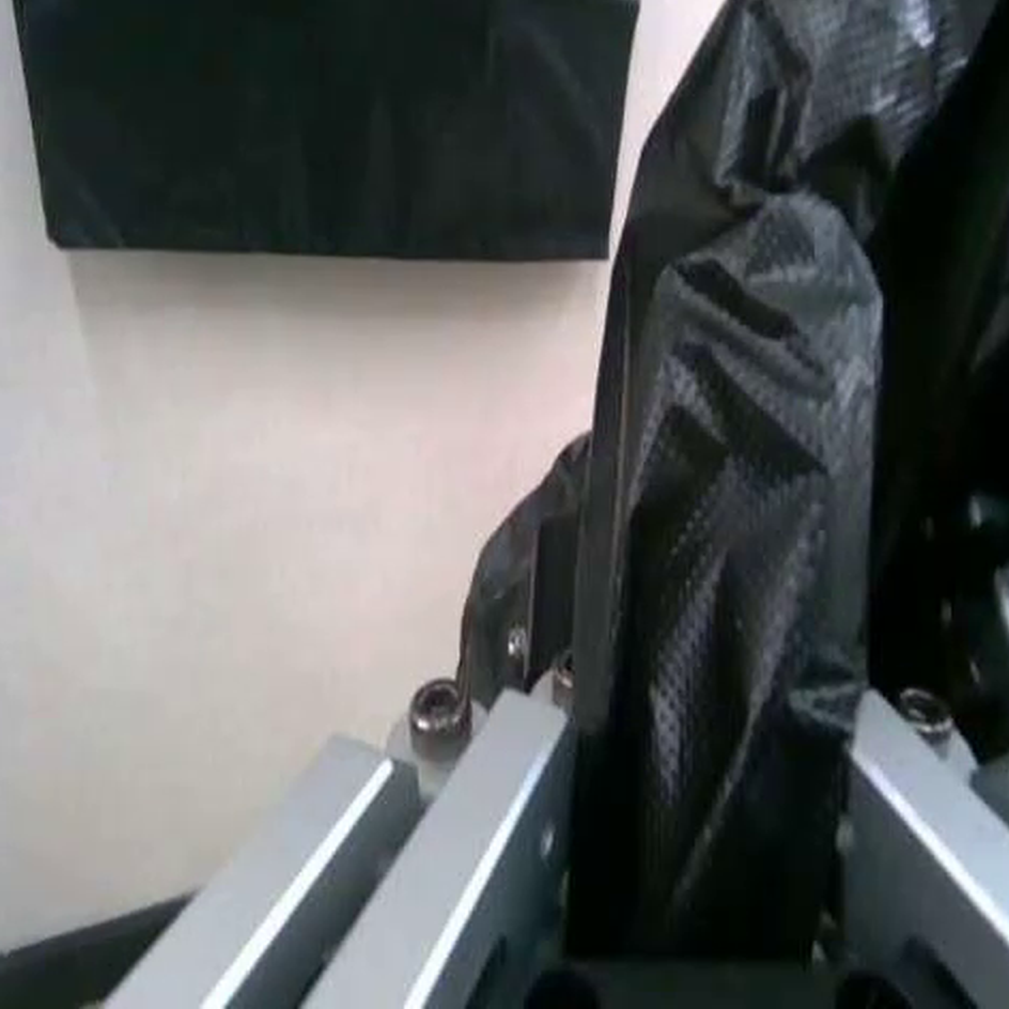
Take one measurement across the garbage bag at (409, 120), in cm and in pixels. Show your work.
True size ≈ 30.5 cm
Opposite edges: (33, 120), (621, 120)
Size in the image = 621 - 33 = 588 px
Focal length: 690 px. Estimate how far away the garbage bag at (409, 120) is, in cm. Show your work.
Distance = focal length × true size / size in the image = 690 × 30.5 / 588 = 35.8 cm
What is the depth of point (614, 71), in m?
0.417
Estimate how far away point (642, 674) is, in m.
0.080
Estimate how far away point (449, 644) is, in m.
0.524
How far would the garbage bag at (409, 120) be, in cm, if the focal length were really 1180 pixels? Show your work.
Distance = focal length × true size / size in the image = 1180 × 30.5 / 588 = 61.2 cm
